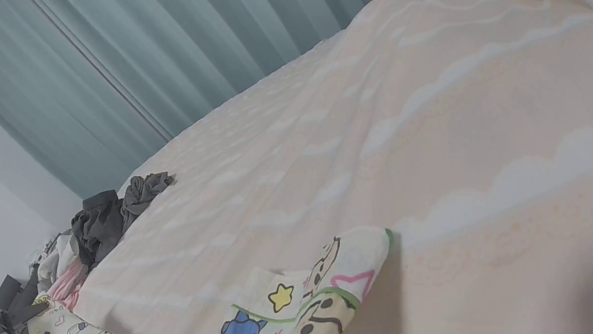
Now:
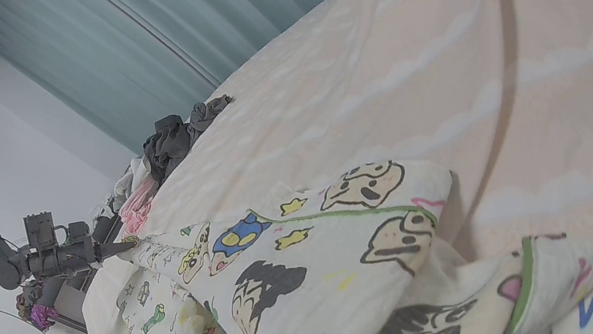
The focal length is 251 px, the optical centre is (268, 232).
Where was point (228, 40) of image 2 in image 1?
[183, 92]
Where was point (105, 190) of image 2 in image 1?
[44, 234]
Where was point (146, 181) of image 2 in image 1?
[73, 265]
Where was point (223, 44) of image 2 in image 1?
[177, 95]
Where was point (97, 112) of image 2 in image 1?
[42, 149]
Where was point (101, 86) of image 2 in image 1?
[47, 122]
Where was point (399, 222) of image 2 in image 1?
moved
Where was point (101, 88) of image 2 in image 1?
[48, 124]
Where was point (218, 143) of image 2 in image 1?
[147, 259]
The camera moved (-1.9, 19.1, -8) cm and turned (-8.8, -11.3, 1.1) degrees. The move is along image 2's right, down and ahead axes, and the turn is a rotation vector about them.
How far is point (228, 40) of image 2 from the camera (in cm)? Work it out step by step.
Same point in image 1: (183, 92)
Lens distortion: too large to triangulate
Depth ~ 132.2 cm
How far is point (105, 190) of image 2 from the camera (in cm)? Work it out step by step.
Same point in image 1: (44, 234)
Lens distortion: too large to triangulate
Depth ~ 254.8 cm
